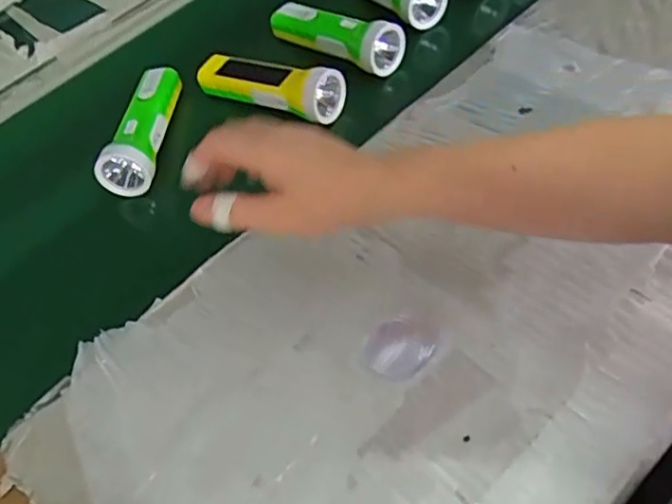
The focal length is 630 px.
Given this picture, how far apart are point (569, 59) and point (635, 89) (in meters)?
0.067

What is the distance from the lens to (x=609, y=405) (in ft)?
1.326

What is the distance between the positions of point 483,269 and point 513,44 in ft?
0.836

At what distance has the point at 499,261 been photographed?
1.582 feet

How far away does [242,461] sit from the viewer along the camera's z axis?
16.65 inches

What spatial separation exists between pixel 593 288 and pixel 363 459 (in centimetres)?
20.6

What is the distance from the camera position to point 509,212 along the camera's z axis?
0.399m

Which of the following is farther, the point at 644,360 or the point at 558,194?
the point at 644,360

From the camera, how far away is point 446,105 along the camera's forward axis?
0.578 metres

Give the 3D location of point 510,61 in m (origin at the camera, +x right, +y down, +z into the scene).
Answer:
(0.167, -0.183, 0.600)

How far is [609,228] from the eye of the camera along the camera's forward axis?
1.265 ft

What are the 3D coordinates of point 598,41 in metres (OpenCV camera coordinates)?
(0.253, -0.203, 0.604)

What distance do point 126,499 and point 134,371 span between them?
3.54 inches

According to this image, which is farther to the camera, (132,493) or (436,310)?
(436,310)

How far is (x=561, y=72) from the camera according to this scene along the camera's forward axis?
1.948 ft

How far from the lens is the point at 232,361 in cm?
46.4

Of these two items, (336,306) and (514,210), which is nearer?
(514,210)

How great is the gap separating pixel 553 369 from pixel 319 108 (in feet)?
1.033

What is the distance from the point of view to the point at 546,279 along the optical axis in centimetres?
46.8

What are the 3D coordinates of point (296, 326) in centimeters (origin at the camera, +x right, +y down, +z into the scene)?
(-3.0, 5.6, 47.3)

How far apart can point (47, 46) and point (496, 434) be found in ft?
1.984

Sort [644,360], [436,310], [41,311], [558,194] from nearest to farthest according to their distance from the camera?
[558,194] → [644,360] → [436,310] → [41,311]

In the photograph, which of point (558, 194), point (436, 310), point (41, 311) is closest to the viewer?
point (558, 194)
